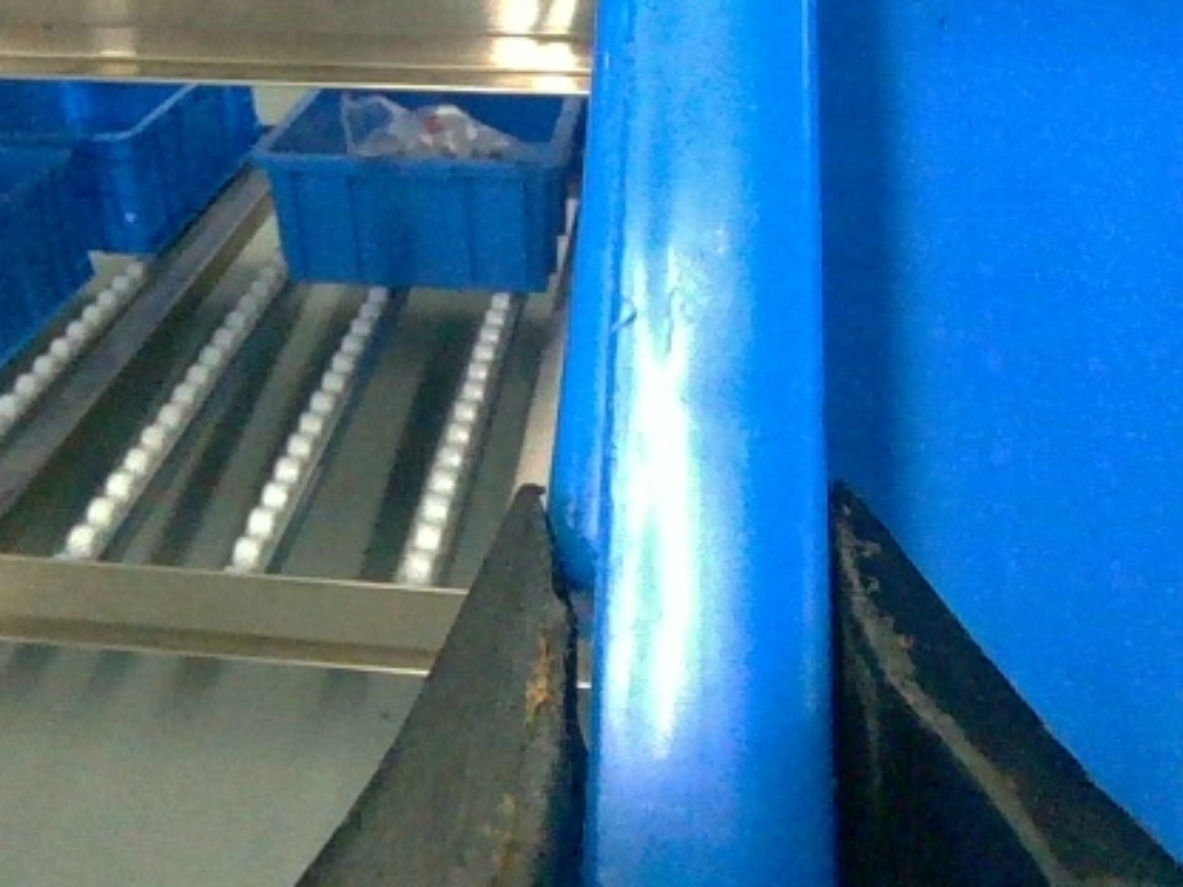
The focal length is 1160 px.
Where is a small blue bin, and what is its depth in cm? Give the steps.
Position in the image: (368, 220)
Edge pixels: (273, 187), (563, 195)
Span in the image = √((563 − 273)² + (195 − 187)²) = 290 px
Real span ≈ 30.7 cm
Depth = focal length × real span / span in the image = 1160 × 30.7 / 290 = 122.8 cm
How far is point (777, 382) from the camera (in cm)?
8.4
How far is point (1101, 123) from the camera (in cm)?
26.8
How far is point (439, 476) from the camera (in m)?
1.073
